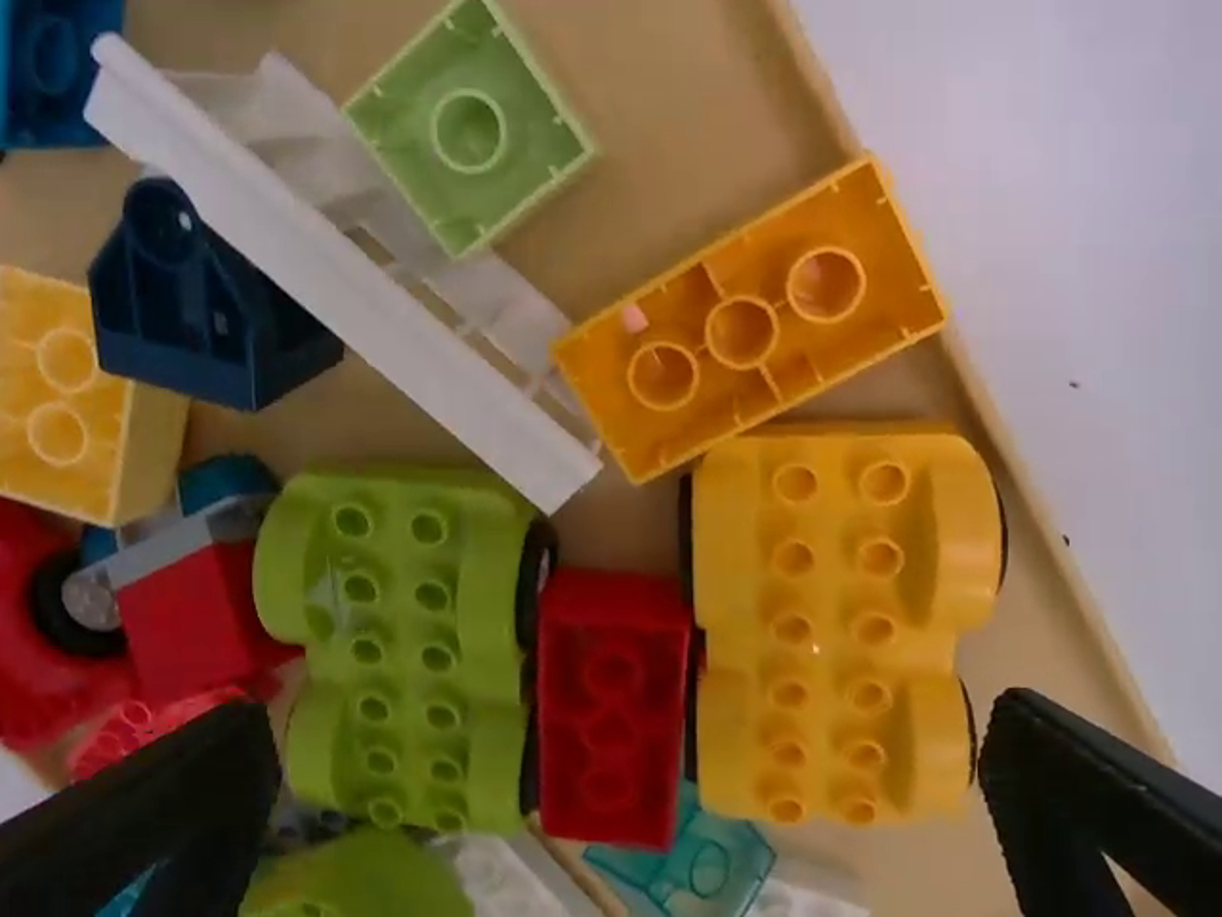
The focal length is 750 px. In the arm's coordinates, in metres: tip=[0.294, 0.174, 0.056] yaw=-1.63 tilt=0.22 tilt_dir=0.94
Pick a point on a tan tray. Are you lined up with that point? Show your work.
Tan tray: pixel (711, 113)
Where the gripper would land: (683, 545)
Gap right in the picture ≈ 0.001 m
Gap up in the picture ≈ 0.080 m
Picture right, in the arm's axes = (cos(yaw), sin(yaw)) = (cos(-1.63), sin(-1.63)) = (-0.059, -0.998)
Picture up, in the arm's axes = (-sin(yaw), cos(yaw)) = (0.998, -0.059)
Move = gap right * picture right + gap up * picture up = 0.001 * (-0.059, -0.998) + 0.080 * (0.998, -0.059) = (0.080, -0.006) m
New position = tip + move = (0.294, 0.174) + (0.080, -0.006) = (0.374, 0.168) m
Distance to move = sqrt(0.080^2 + (-0.006)^2) = 0.080 m
Lined up (within 0.02 m)? 0.080 >= 0.02, so no
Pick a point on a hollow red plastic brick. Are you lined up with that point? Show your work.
Hollow red plastic brick: pixel (613, 629)
Where the gripper would land: (683, 545)
Gap right in the picture ≈ -0.015 m
Gap up in the picture ≈ -0.021 m
Picture right, in the arm's axes = (cos(yaw), sin(yaw)) = (cos(-1.63), sin(-1.63)) = (-0.059, -0.998)
Picture up, in the arm's axes = (-sin(yaw), cos(yaw)) = (0.998, -0.059)
Move = gap right * picture right + gap up * picture up = -0.015 * (-0.059, -0.998) + (-0.021) * (0.998, -0.059) = (-0.020, 0.016) m
New position = tip + move = (0.294, 0.174) + (-0.020, 0.016) = (0.274, 0.190) m
Distance to move = sqrt((-0.020)^2 + 0.016^2) = 0.026 m
Lined up (within 0.02 m)? 0.026 >= 0.02, so no
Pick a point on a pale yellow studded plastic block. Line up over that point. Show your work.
Pale yellow studded plastic block: pixel (90, 440)
Where the gripper would land: (683, 545)
Gap right in the picture ≈ -0.130 m
Gap up in the picture ≈ 0.016 m
Picture right, in the arm's axes = (cos(yaw), sin(yaw)) = (cos(-1.63), sin(-1.63)) = (-0.059, -0.998)
Picture up, in the arm's axes = (-sin(yaw), cos(yaw)) = (0.998, -0.059)
Move = gap right * picture right + gap up * picture up = -0.130 * (-0.059, -0.998) + 0.016 * (0.998, -0.059) = (0.024, 0.129) m
New position = tip + move = (0.294, 0.174) + (0.024, 0.129) = (0.318, 0.303) m
Distance to move = sqrt(0.024^2 + 0.129^2) = 0.131 m
Already lined up (within 0.02 m)? 0.131 >= 0.02, so no
